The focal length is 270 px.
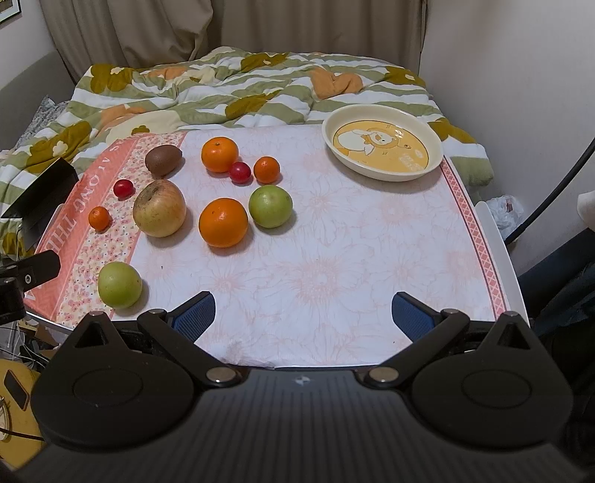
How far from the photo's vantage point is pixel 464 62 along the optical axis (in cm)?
83.0

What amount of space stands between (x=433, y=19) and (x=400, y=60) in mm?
389

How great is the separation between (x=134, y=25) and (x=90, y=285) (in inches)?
57.69

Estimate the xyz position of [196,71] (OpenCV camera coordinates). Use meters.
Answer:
(-0.471, -0.709, 1.045)

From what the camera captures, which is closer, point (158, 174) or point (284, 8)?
point (158, 174)

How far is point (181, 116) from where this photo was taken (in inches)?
32.14

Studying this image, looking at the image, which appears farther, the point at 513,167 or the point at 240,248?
the point at 513,167

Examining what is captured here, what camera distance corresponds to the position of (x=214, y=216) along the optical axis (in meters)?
0.298

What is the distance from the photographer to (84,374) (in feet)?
0.145

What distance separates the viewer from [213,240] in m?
0.303

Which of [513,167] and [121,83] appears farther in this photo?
[121,83]

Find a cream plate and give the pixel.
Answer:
[330, 139]

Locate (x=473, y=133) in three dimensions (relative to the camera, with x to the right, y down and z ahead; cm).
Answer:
(67.9, -37.5, 89.0)

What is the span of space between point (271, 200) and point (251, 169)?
0.118 m

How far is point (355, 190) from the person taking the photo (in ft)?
1.256

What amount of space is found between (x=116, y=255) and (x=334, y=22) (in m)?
1.493

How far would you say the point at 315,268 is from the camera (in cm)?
30.9

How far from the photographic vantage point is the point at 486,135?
0.813 metres
